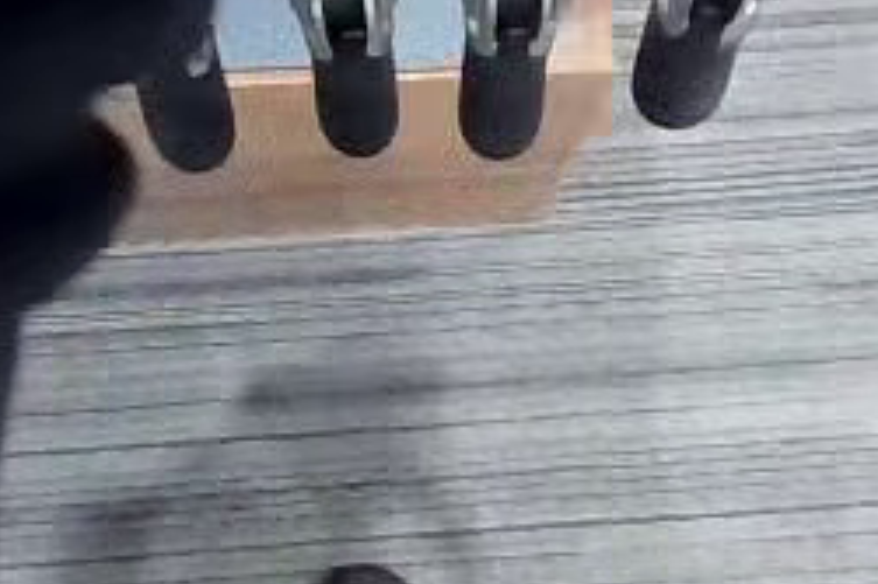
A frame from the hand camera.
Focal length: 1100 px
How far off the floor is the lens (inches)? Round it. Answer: The camera is at 24in.
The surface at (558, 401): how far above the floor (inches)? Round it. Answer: It's 0in up.
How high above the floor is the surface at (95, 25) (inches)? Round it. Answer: Its height is 21in.
